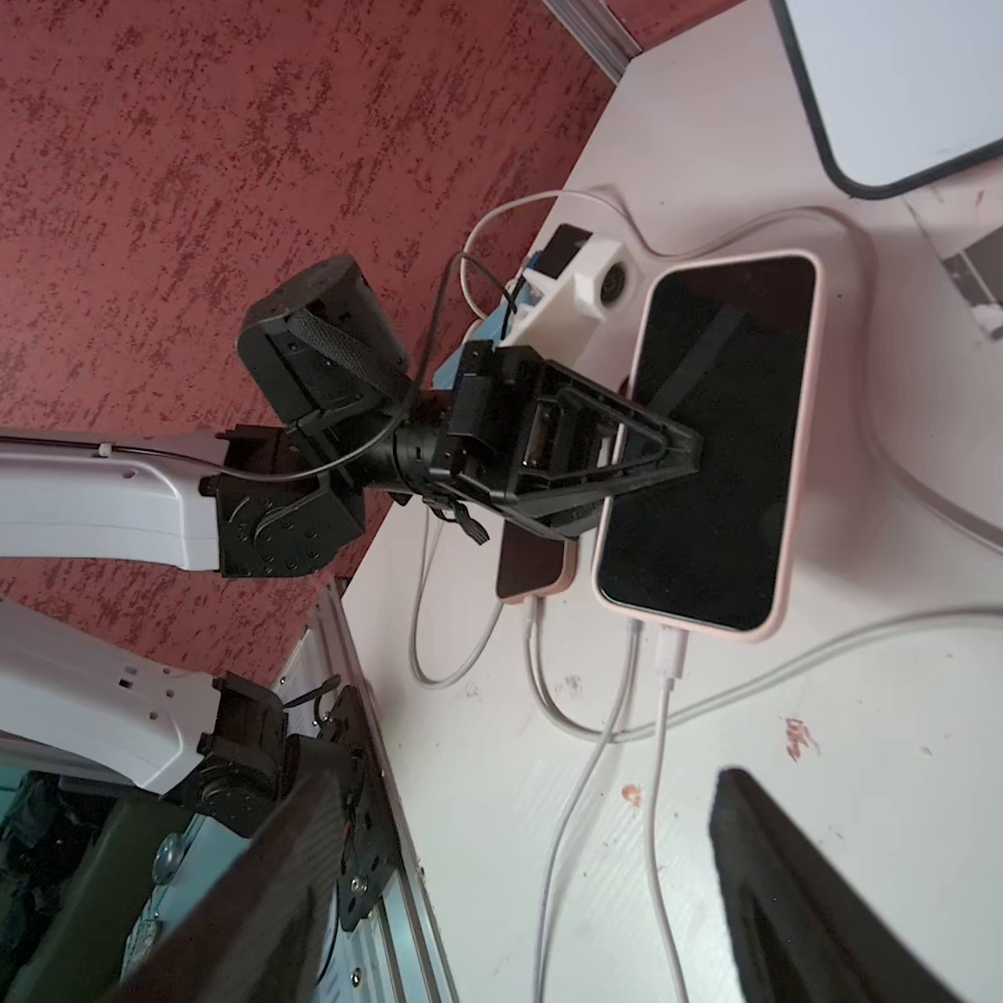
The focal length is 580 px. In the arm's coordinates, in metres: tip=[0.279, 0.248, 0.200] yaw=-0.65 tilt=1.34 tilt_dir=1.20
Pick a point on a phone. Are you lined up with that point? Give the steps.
Phone: at (731, 513)
Going straight down, the gripper lands at: (967, 930)
Gap right in the image ≈ 0.001 m
Gap up in the image ≈ 0.114 m
Image right, in the arm's axes = (cos(yaw), sin(yaw)) = (cos(-0.65), sin(-0.65)) = (0.796, -0.605)
Image up, in the arm's axes = (-sin(yaw), cos(yaw)) = (0.605, 0.796)
Move = gap right * image right + gap up * image up = 0.001 * (0.796, -0.605) + 0.114 * (0.605, 0.796) = (0.070, 0.090) m
Target = tip + move = (0.279, 0.248) + (0.070, 0.090) = (0.349, 0.338) m
Distance to move = sqrt(0.070^2 + 0.090^2) = 0.114 m
Lined up (within 0.02 m)? 0.114 >= 0.02, so no
